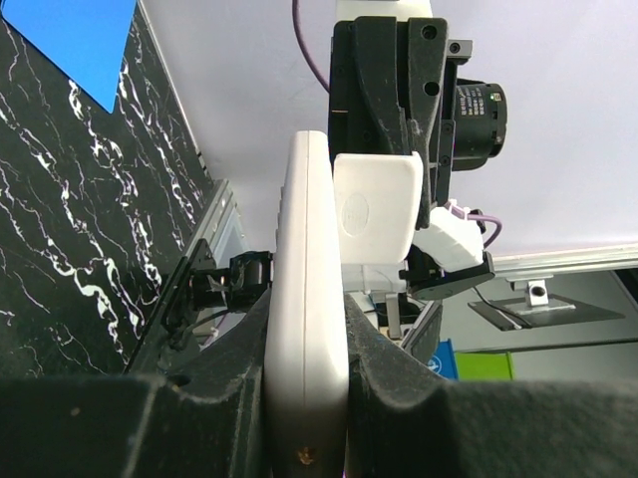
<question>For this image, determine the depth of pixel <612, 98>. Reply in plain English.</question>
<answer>That's 72.7 cm.</answer>
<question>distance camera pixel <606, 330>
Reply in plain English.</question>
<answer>The camera is 309.8 cm from pixel <606, 330>.</answer>
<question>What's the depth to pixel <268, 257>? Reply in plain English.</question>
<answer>I'd say 65.0 cm.</answer>
